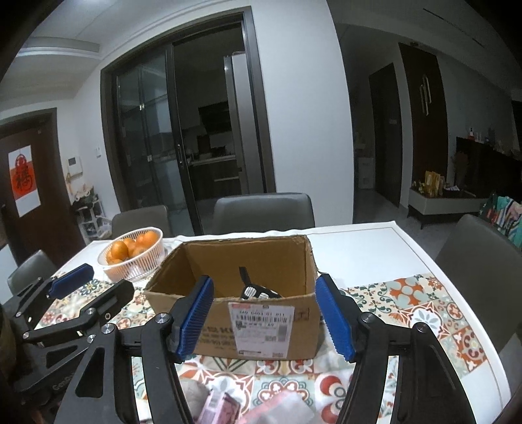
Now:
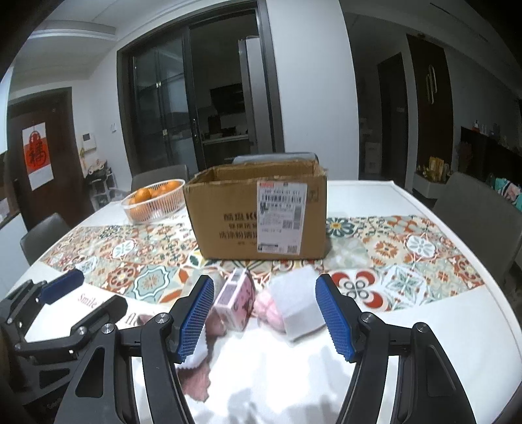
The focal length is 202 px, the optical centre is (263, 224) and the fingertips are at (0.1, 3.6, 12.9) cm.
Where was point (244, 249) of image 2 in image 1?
[224, 352]
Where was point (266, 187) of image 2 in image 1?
[241, 309]
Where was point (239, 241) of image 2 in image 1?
[217, 346]
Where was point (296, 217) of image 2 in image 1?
[281, 333]
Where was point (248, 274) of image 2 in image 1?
[227, 398]
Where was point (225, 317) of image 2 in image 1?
out of view
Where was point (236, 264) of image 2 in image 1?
[216, 361]
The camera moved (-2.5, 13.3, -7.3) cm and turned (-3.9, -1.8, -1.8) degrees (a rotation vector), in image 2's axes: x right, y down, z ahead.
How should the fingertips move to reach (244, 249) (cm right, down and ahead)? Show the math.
In image 1: (224, 352)
Lens distortion: too large to triangulate
Depth by eye ≈ 35.0 cm
Right of the camera = (x - centre x) * depth / focal length = (244 - 263) * 35.0 / 202 = -3.3 cm
Down from the camera = (y - centre y) * depth / focal length = (249 - 224) * 35.0 / 202 = 4.3 cm
Offset = (right, down, depth) - fingertips = (-3.3, 4.3, 35.0) - (0.1, 3.6, 12.9) = (-3.4, 0.7, 22.1) cm
Between the fingers? no
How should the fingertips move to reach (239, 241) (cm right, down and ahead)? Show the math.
In image 1: (217, 346)
Lens distortion: too large to triangulate
Depth by eye ≈ 34.3 cm
Right of the camera = (x - centre x) * depth / focal length = (239 - 263) * 34.3 / 202 = -4.1 cm
Down from the camera = (y - centre y) * depth / focal length = (241 - 224) * 34.3 / 202 = 2.9 cm
Offset = (right, down, depth) - fingertips = (-4.1, 2.9, 34.3) - (0.1, 3.6, 12.9) = (-4.2, -0.7, 21.4) cm
Between the fingers? no
